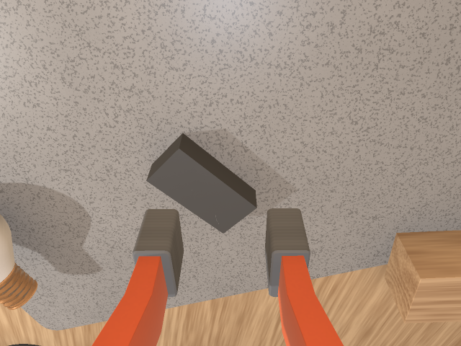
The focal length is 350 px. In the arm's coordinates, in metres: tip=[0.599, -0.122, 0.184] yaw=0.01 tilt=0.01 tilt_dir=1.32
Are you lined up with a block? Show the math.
Block: at (202, 184)
Spot straight below the gripper: (228, 89)
Gap right in the image ≈ -0.017 m
Gap up in the image ≈ -0.055 m
Image right, in the arm's axes = (cos(yaw), sin(yaw)) = (cos(0.01), sin(0.01)) = (1.000, 0.010)
Image up, in the arm's axes = (-sin(yaw), cos(yaw)) = (-0.010, 1.000)
Move = gap right · image right + gap up · image up = -0.017 · (1.000, 0.010) + (-0.055) · (-0.010, 1.000) = (-0.016, -0.055) m
Goal = tip + move = (0.599, -0.122) + (-0.016, -0.055) = (0.583, -0.177) m
Length of the move = √((-0.016)² + (-0.055)²) = 0.057 m
Lined up (within 0.02 m)? 0.057 ≥ 0.02, so no
